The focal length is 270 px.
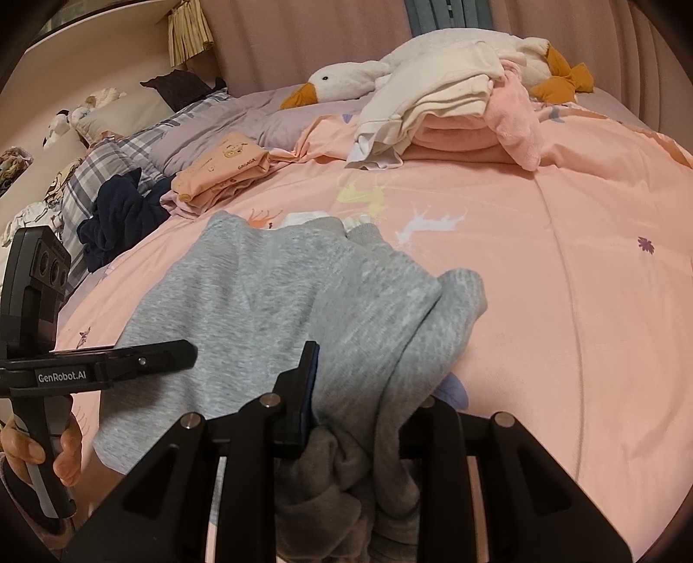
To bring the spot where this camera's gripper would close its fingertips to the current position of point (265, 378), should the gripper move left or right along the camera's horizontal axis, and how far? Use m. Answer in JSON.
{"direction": "left", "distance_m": 0.044}

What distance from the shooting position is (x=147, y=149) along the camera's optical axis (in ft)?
2.073

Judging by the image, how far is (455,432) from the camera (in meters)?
0.063

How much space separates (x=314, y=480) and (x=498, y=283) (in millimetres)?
173

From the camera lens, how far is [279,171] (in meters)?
0.453

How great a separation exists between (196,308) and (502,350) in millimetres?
201

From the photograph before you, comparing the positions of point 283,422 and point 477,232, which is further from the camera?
point 477,232

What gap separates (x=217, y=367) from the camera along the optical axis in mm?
141

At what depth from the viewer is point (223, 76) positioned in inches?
40.05

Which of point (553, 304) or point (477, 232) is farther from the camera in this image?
point (477, 232)

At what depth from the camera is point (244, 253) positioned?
0.632 feet

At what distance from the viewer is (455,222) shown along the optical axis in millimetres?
233

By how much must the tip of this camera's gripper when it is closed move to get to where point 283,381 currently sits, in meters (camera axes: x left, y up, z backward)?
(0.025, 0.000, 0.037)

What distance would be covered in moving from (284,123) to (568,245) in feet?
1.746

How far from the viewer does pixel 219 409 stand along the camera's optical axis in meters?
0.121

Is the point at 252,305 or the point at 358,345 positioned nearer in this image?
the point at 358,345

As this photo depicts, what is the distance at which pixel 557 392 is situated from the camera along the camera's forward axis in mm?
109

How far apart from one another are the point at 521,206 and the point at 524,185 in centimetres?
5.1

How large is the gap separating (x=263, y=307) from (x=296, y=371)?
72mm

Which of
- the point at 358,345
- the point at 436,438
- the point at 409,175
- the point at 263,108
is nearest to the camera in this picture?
the point at 436,438

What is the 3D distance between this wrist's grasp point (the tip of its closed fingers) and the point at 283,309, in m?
0.050

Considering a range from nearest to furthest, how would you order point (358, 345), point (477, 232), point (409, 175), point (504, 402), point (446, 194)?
point (358, 345), point (504, 402), point (477, 232), point (446, 194), point (409, 175)

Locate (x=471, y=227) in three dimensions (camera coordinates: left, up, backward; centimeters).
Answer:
(-11.4, 5.2, -22.3)

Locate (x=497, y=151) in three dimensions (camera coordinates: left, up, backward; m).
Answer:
(-0.202, 0.180, -0.287)

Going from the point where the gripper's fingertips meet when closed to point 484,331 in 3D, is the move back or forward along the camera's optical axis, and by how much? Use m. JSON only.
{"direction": "forward", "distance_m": 0.023}

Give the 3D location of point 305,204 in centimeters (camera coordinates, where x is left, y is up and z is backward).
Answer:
(5.3, 9.9, -32.1)
